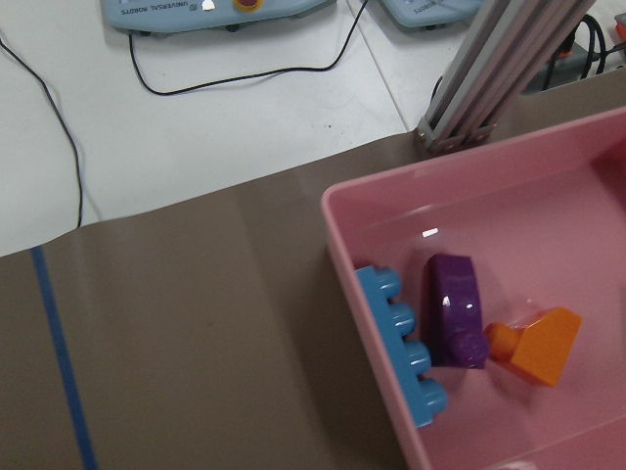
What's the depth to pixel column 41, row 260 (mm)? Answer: The depth is 394 mm.
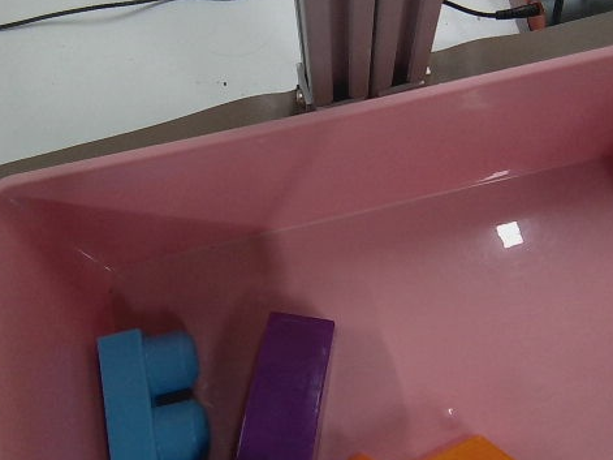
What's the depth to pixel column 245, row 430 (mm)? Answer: The depth is 265 mm.
